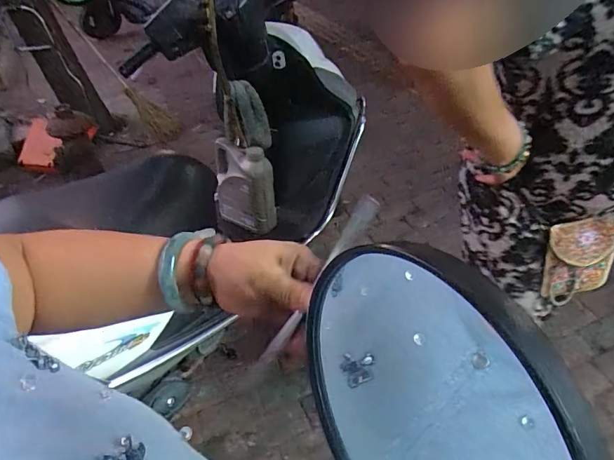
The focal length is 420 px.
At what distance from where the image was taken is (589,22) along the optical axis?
488 mm

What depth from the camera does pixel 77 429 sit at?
20.6cm

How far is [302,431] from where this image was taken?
128.5 cm

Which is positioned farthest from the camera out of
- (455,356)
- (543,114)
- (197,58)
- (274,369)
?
(197,58)

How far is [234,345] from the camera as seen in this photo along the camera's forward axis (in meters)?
1.471

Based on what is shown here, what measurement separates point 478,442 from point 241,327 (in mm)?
1285

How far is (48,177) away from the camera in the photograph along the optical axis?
2.486m

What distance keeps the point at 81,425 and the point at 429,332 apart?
18.8cm

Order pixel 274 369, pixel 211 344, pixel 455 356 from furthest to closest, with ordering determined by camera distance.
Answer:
pixel 274 369, pixel 211 344, pixel 455 356

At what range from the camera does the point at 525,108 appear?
23.61 inches

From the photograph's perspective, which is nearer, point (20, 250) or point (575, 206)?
point (20, 250)

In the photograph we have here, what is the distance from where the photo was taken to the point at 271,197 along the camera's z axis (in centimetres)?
144.7

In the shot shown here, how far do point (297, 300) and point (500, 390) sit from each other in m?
0.149

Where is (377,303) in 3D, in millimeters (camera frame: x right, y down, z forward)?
(46, 48, 271)

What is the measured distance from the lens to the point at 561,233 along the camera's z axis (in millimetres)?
724

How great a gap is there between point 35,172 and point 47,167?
0.320 feet

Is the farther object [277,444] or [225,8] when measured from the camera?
[277,444]

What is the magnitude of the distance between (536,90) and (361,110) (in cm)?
93.7

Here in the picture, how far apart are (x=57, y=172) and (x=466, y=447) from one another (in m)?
2.758

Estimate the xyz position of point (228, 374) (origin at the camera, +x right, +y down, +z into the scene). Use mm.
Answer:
(-262, 485, 1413)

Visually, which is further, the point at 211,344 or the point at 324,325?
the point at 211,344

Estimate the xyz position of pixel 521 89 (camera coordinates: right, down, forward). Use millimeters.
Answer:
(299, -197, 581)

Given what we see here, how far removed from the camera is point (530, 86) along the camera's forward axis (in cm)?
56.8
